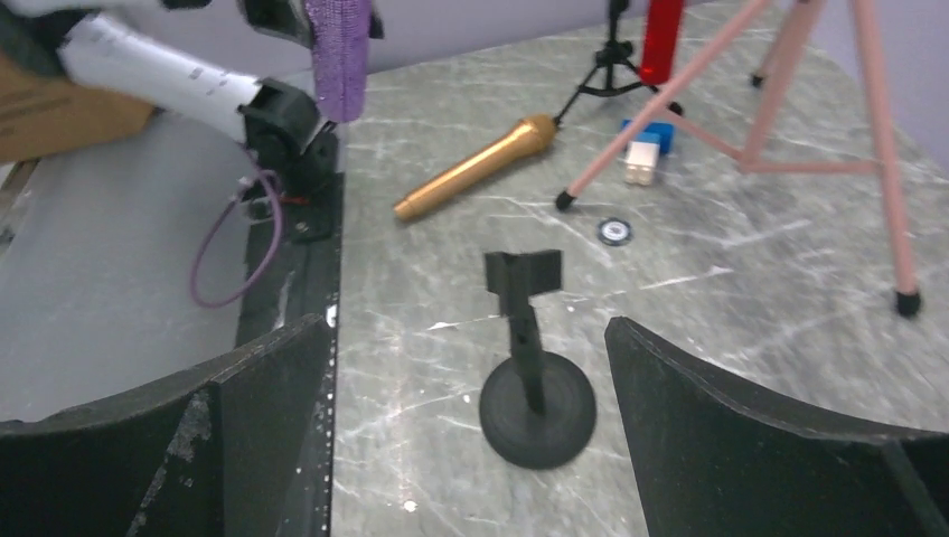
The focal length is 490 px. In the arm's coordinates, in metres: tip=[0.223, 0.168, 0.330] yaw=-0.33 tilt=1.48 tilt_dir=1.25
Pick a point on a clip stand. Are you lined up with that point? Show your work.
Clip stand: pixel (538, 399)
Where the gripper would land, going straight down: (531, 505)
Gap right in the image: about 0.014 m
Gap up in the image: about 0.074 m
Image right, in the arm's axes = (cos(yaw), sin(yaw)) = (cos(-0.33), sin(-0.33)) = (0.946, -0.324)
Image up, in the arm's axes = (-sin(yaw), cos(yaw)) = (0.324, 0.946)
Move = gap right * image right + gap up * image up = 0.014 * (0.946, -0.324) + 0.074 * (0.324, 0.946) = (0.037, 0.065) m
New position = tip + move = (0.223, 0.168) + (0.037, 0.065) = (0.260, 0.233) m
Length of the move = sqrt(0.037^2 + 0.065^2) = 0.075 m
Lined up (within 0.02 m)? 0.075 >= 0.02, so no
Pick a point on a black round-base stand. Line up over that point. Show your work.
Black round-base stand: pixel (538, 441)
Where the gripper would land, going straight down: (531, 505)
Gap right in the image: about 0.010 m
Gap up in the image: about 0.050 m
Image right, in the arm's axes = (cos(yaw), sin(yaw)) = (cos(-0.33), sin(-0.33)) = (0.946, -0.324)
Image up, in the arm's axes = (-sin(yaw), cos(yaw)) = (0.324, 0.946)
Move = gap right * image right + gap up * image up = 0.010 * (0.946, -0.324) + 0.050 * (0.324, 0.946) = (0.026, 0.044) m
New position = tip + move = (0.223, 0.168) + (0.026, 0.044) = (0.249, 0.212) m
Length of the move = sqrt(0.026^2 + 0.044^2) = 0.051 m
Lined up to begin with (within 0.02 m)? 0.051 >= 0.02, so no
